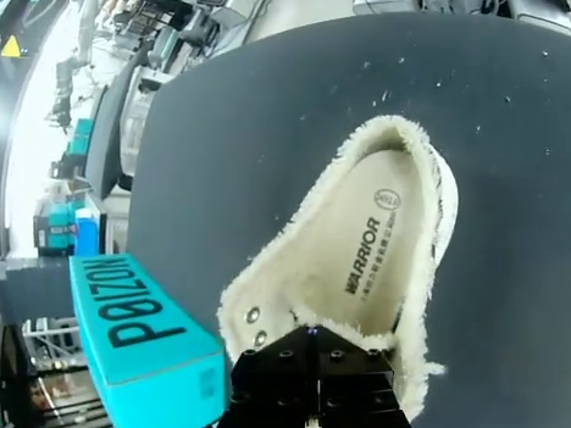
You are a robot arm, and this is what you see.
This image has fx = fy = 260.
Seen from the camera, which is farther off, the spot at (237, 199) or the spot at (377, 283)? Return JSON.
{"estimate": "spot at (237, 199)"}

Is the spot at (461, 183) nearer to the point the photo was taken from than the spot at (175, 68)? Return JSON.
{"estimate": true}

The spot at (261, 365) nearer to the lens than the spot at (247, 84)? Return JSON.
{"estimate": true}

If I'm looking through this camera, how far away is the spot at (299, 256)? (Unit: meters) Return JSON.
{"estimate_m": 0.133}

